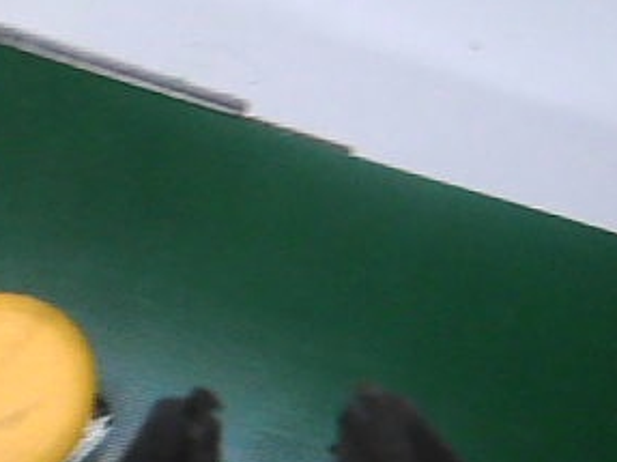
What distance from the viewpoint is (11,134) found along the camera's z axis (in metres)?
0.283

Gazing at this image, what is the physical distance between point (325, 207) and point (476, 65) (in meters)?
0.127

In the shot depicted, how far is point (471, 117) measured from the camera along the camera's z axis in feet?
1.267

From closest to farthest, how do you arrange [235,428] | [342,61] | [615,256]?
[235,428] < [615,256] < [342,61]

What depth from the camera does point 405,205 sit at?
0.298 m

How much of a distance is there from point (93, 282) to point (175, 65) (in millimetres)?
119

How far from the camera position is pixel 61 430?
0.224 meters

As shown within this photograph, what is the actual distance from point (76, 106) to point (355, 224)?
3.30 inches

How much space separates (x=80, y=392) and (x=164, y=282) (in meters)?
0.058

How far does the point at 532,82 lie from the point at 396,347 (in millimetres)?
151

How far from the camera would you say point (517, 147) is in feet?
1.265

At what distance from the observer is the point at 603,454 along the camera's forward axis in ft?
0.946

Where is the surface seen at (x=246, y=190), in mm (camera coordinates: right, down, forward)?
(-17, -11, 291)

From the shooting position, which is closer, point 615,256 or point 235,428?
point 235,428

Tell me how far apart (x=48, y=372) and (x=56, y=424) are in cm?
1.1

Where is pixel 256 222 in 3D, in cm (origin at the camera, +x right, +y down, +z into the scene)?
(-1.4, -0.2, 28.9)

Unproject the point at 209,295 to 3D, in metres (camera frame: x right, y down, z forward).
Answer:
(-0.027, 0.017, 0.282)

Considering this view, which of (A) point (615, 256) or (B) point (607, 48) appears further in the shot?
(B) point (607, 48)

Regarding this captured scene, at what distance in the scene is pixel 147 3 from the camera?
377mm

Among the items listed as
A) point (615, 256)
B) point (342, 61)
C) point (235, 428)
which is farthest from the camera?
point (342, 61)

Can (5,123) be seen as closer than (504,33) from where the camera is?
Yes

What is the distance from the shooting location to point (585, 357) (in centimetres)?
29.5

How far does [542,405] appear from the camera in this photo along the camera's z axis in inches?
11.39
